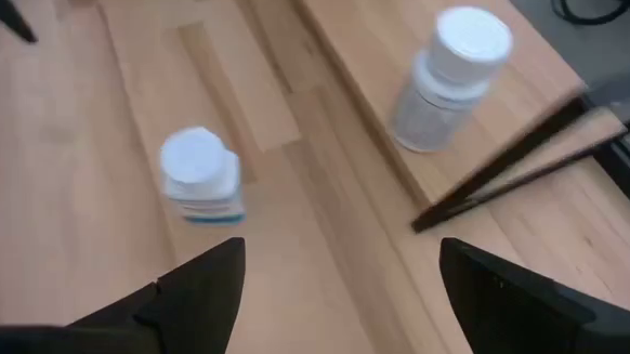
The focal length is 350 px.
Query: If this photo were placed immediately to the right of another photo, would the bottle seen at <457, 67> be closer to the join than to this photo's outer edge?
Result: no
Query: For a person standing where the camera is and facing the same way, which hand, right or left, is nearer to the bottle seen at <457, 67>?
Result: right
